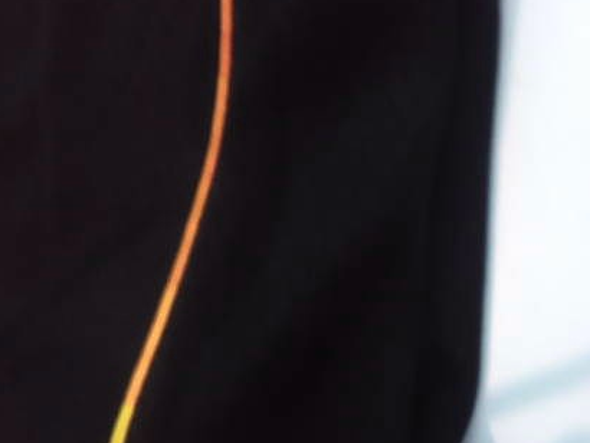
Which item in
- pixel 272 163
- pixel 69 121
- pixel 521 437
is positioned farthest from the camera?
pixel 69 121

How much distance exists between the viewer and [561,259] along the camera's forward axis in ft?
0.31

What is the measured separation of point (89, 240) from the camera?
144mm

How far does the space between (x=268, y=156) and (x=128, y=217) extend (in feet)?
0.12

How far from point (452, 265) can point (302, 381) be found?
0.04m

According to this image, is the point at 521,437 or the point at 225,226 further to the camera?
the point at 225,226

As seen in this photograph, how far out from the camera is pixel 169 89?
0.442 ft

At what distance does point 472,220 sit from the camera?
0.339 feet

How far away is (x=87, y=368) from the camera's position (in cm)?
14.3

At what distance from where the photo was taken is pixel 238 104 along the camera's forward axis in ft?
0.40

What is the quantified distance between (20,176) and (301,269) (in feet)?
0.26

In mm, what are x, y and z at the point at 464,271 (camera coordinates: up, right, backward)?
(-8, 27, -104)

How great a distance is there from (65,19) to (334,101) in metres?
0.07

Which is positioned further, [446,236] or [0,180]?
[0,180]

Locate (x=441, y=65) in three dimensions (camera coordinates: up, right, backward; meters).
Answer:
(0.025, 0.024, -0.106)

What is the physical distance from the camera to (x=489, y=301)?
0.333 feet

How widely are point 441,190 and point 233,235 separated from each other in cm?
4.0

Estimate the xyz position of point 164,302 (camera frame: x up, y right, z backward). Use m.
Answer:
(-0.016, -0.026, -0.130)

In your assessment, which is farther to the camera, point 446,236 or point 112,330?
point 112,330

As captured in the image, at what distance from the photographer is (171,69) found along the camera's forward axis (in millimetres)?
134

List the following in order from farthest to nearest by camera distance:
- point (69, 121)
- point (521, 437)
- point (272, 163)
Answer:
point (69, 121)
point (272, 163)
point (521, 437)

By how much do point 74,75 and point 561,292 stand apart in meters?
0.11

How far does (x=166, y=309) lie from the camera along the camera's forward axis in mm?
130
